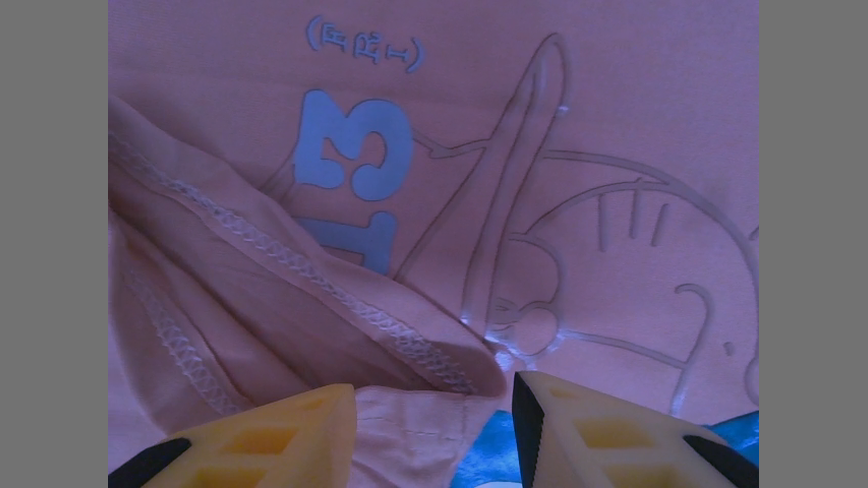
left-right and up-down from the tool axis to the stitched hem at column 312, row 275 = Left 1.3 inches, then up 0.7 inches
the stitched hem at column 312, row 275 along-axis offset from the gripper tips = 0.9 inches
